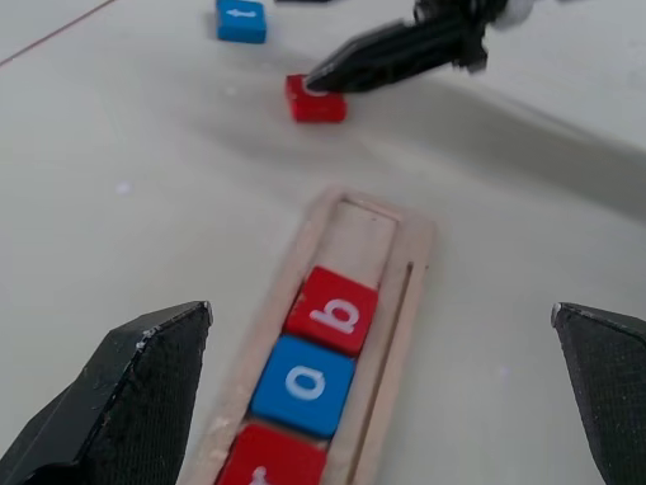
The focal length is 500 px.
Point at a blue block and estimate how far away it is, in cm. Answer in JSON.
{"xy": [243, 19], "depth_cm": 29.0}
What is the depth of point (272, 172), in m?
0.236
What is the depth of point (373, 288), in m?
0.213
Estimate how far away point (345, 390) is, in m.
0.183
